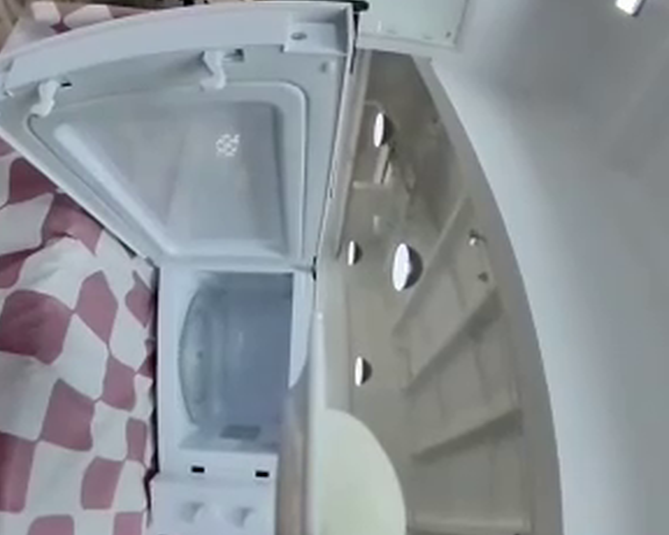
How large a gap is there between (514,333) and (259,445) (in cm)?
174.2

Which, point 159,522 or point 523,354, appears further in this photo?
point 523,354

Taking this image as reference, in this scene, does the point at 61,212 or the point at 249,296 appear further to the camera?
the point at 249,296

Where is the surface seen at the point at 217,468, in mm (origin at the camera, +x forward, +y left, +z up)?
(454, 178, -303)

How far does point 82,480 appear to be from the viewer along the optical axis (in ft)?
0.870

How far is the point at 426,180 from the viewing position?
16.650 ft

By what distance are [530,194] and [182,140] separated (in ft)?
8.355

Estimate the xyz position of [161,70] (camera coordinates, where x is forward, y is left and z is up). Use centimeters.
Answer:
(19.3, 9.5, 12.2)

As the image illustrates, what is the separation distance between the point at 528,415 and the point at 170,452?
68.76 inches

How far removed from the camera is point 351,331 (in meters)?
6.012

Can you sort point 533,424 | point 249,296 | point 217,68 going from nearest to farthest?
point 217,68 < point 249,296 < point 533,424

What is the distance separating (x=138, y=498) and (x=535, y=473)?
176.9 cm

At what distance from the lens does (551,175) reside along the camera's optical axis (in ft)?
8.345

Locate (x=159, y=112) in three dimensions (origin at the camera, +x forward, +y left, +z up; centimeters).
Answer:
(22.9, 11.5, 11.3)

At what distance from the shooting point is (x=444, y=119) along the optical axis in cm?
302.8

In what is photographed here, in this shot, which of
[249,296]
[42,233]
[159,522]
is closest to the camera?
[42,233]

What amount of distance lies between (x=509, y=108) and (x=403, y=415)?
4.628m

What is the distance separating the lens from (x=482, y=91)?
3.157m

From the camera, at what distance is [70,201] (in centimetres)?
33.1

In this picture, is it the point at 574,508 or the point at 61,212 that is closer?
the point at 61,212

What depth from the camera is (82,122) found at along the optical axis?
220 millimetres

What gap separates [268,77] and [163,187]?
0.175m

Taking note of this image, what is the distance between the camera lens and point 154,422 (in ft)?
1.536
